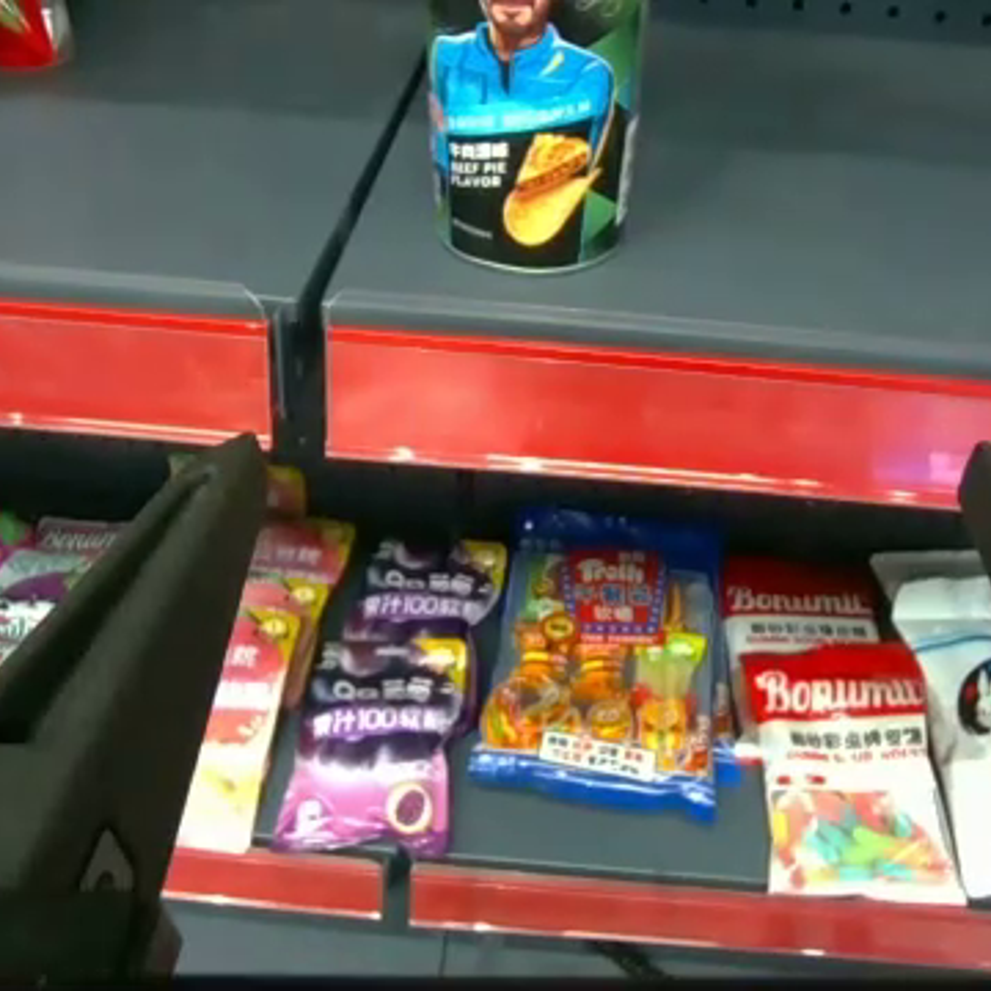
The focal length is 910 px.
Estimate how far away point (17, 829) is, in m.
0.068
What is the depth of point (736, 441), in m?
0.271
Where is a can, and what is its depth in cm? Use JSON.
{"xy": [532, 59], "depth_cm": 24.6}
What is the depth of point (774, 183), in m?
0.347
